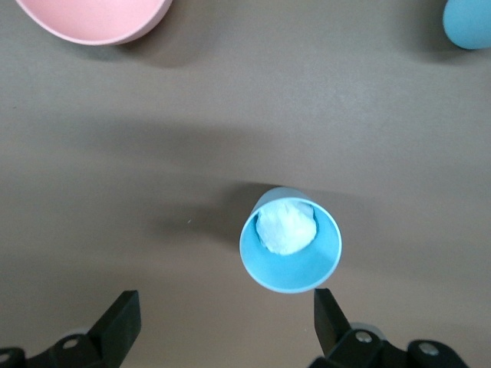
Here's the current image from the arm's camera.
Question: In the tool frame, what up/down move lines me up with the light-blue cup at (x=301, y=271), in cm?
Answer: down 2.1

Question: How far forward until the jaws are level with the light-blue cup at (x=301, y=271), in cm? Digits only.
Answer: 7.8

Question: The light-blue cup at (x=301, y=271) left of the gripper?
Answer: no

